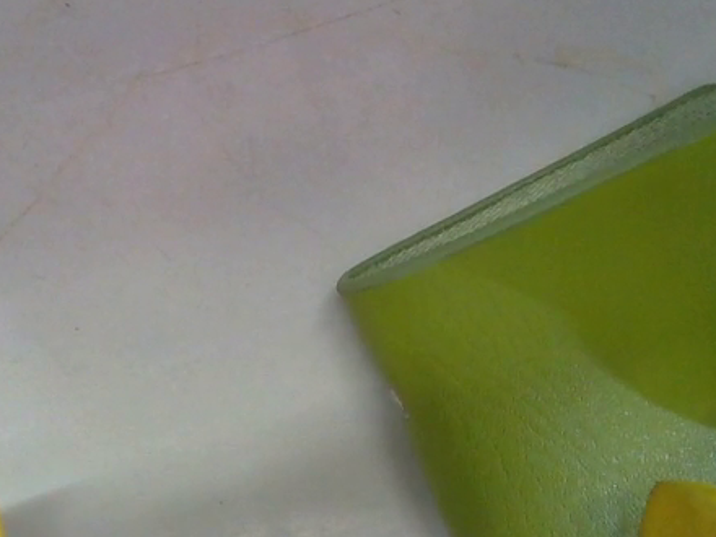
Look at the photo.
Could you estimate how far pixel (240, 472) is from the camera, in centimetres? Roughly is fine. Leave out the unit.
11

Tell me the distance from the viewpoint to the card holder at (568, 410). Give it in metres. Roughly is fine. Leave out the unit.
0.11

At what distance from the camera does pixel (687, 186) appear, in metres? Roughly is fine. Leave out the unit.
0.10

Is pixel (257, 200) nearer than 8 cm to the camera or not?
no

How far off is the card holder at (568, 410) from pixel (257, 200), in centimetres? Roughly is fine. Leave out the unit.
6

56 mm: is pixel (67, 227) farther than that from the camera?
yes

